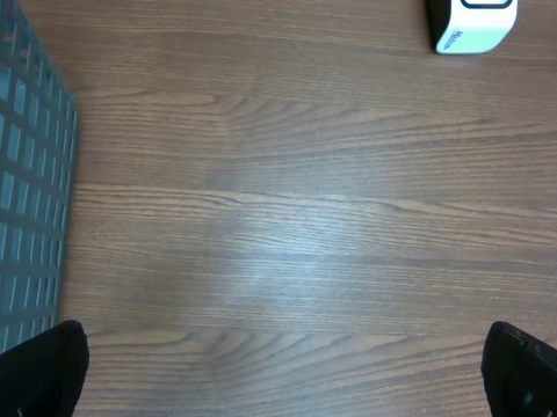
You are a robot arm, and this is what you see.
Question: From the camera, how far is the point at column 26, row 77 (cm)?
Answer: About 29.3 cm

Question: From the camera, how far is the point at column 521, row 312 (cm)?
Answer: About 45.7 cm

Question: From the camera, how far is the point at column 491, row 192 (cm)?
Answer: About 48.5 cm

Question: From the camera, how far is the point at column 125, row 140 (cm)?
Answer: About 44.7 cm

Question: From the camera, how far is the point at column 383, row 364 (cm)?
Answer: About 42.8 cm

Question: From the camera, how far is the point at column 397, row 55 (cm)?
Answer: About 51.0 cm

